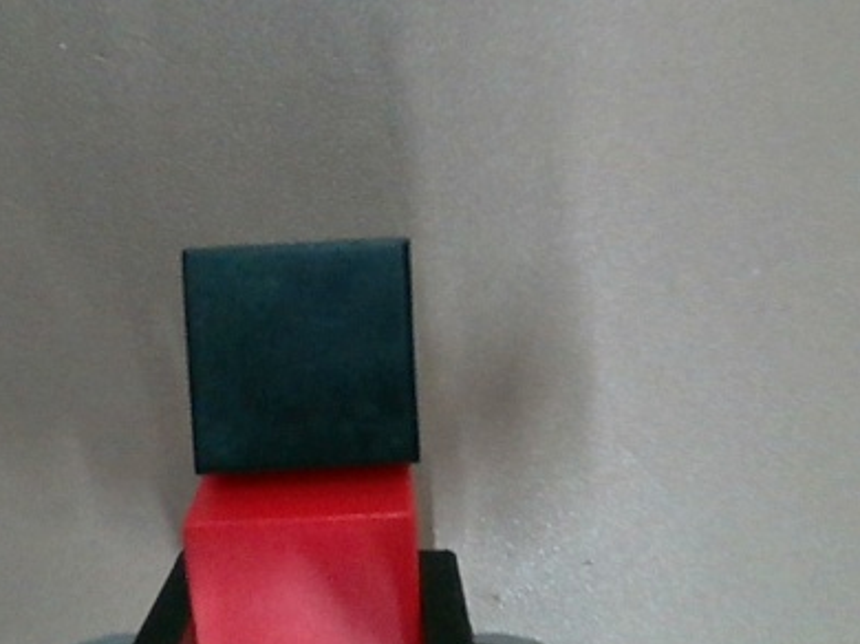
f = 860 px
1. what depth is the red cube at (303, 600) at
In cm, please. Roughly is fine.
roughly 12 centimeters
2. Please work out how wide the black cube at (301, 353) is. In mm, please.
roughly 33 millimeters
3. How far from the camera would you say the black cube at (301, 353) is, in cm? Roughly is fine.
roughly 13 centimeters
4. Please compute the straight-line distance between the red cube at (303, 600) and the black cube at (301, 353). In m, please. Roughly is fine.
roughly 0.04 meters
